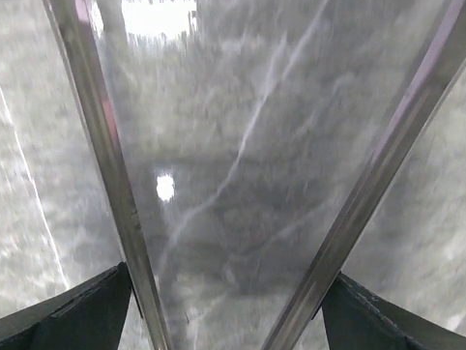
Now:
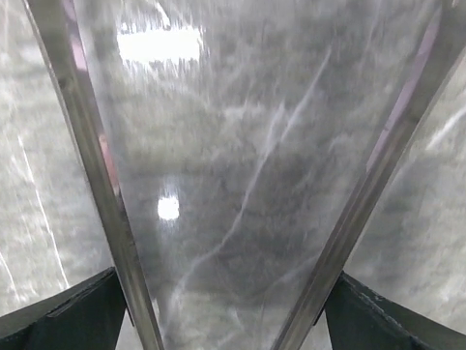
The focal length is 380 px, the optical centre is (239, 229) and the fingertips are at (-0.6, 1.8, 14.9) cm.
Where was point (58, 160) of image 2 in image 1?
[38, 99]
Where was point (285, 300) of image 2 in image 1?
[283, 256]
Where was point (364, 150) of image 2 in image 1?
[371, 93]
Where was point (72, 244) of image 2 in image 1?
[55, 193]
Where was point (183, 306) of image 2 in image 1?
[175, 262]
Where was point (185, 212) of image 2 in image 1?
[177, 159]
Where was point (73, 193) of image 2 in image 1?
[56, 137]
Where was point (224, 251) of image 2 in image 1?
[218, 203]
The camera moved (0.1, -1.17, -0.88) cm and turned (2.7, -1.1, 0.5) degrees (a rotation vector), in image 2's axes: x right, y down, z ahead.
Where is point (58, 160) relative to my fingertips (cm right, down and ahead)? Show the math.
Match in image 1: (38, 99)
Lens distortion: small
Corrected for the turn = (38, 99) rotated by (-2.7, 1.1, -0.5) degrees = (49, 122)
Disparity in y = 122 - 160 = -38 px
Pixels from centre = 122 - 229 = -107 px
Depth = (focal length × move down - pixels from centre × move ahead) / disparity = (380 × (-1.17) - (-107) × (-0.88)) / (-38) = (-444.6 - 94.16) / (-38) = -538.76 / (-38) = 14.2 cm
Right of the camera = (x - centre x) × depth / focal length = (58 - 239) × 14.2 / 380 = -6.8 cm
Down from the camera = (y - centre y) × depth / focal length = (160 - 229) × 14.2 / 380 = -2.6 cm
From the fingertips = (right, down, depth) - fingertips = (-6.8, -2.6, 14.2) - (-0.6, 1.8, 14.9) = (-6.2, -4.4, -0.7) cm
Between the fingers? no
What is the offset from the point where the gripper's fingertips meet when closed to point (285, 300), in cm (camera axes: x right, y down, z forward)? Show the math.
Match in image 1: (283, 256)
Lens distortion: small
Corrected for the turn = (283, 256) rotated by (-2.7, 1.1, -0.5) degrees = (291, 274)
Disparity in y = 274 - 300 = -26 px
Pixels from centre = 274 - 229 = 45 px
Depth = (focal length × move down - pixels from centre × move ahead) / disparity = (380 × (-1.17) - 45 × (-0.88)) / (-26) = (-444.6 - (-39.6)) / (-26) = -405 / (-26) = 15.6 cm
Right of the camera = (x - centre x) × depth / focal length = (285 - 239) × 15.6 / 380 = 1.9 cm
Down from the camera = (y - centre y) × depth / focal length = (300 - 229) × 15.6 / 380 = 2.9 cm
From the fingertips = (right, down, depth) - fingertips = (1.9, 2.9, 15.6) - (-0.6, 1.8, 14.9) = (2.5, 1.1, 0.7) cm
Between the fingers? maybe
